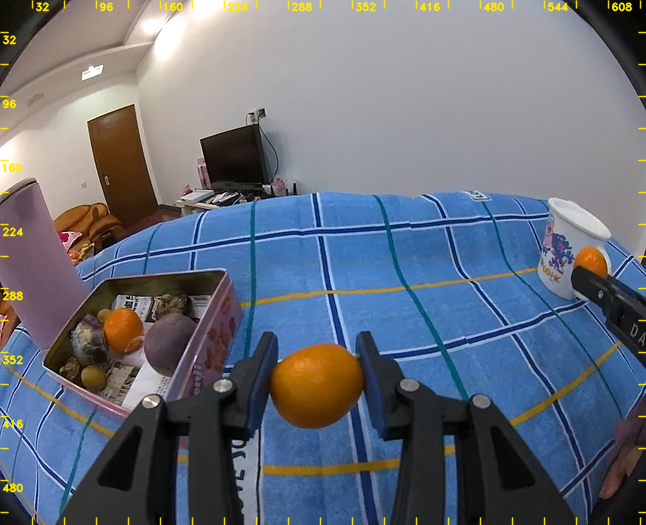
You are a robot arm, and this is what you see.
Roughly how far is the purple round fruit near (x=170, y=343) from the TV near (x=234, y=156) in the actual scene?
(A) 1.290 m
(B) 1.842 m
B
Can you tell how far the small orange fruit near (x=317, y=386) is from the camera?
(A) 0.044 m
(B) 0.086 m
B
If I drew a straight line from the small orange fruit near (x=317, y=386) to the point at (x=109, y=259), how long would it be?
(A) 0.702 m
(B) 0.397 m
B
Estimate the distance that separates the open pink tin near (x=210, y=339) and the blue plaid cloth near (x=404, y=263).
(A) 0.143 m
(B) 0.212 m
B
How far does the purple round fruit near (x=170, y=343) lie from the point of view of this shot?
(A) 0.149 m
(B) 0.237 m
A
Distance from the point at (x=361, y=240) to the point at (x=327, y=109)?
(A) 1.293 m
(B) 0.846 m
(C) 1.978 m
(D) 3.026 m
A
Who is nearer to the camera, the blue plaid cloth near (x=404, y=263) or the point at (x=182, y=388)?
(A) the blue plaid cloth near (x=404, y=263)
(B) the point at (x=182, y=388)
B
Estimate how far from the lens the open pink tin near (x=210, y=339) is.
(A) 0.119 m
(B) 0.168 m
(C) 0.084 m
B
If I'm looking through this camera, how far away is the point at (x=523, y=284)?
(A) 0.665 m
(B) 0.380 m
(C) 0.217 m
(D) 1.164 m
C
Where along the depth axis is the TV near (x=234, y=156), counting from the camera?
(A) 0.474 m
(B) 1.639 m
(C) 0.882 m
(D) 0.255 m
B
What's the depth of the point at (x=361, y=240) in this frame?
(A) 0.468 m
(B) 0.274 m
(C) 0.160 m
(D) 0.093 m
B
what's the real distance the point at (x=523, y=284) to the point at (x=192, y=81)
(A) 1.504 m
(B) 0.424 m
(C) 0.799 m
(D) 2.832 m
D
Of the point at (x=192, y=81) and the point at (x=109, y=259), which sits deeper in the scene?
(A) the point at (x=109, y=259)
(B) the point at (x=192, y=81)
B
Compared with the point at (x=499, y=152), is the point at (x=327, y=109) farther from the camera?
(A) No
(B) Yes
B
